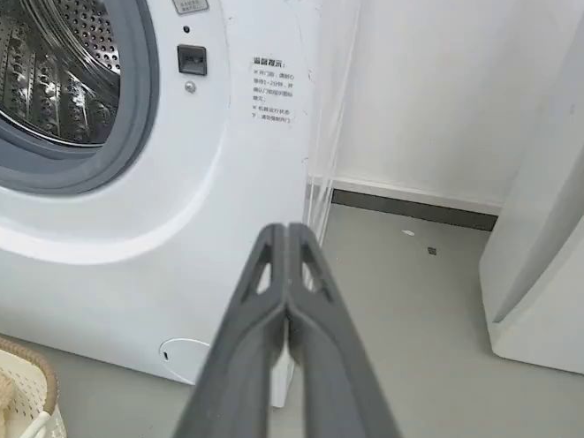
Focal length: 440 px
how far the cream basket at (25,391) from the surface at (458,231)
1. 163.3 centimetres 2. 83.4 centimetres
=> 2
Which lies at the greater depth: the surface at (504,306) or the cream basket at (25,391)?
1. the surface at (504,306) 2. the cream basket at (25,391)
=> 1
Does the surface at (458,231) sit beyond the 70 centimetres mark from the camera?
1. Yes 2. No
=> 1
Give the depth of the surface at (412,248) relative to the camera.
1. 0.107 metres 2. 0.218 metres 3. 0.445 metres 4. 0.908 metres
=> 4
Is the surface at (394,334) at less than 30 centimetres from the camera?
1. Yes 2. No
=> 2
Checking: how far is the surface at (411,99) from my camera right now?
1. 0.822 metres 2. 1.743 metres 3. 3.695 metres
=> 1
